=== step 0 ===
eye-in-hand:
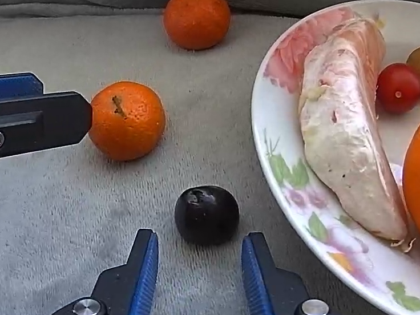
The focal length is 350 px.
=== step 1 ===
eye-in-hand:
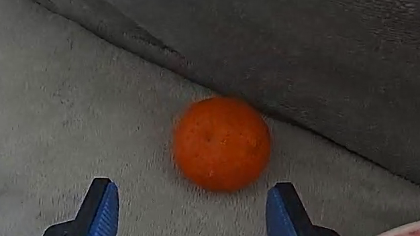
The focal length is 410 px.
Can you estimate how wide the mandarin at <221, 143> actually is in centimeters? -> 4.1
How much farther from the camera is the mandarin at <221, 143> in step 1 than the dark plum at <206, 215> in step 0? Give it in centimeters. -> 3.7
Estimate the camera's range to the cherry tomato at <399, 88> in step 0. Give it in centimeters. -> 14.1
